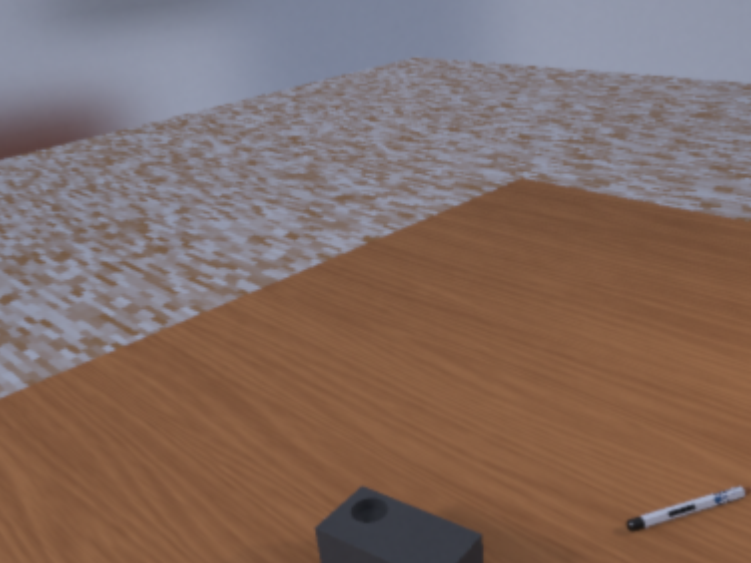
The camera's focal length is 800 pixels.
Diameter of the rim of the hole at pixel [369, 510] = 2.5 centimeters
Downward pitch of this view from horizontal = 24 degrees
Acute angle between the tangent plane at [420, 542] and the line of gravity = 90 degrees
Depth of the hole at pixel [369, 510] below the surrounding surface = 0.9 centimeters
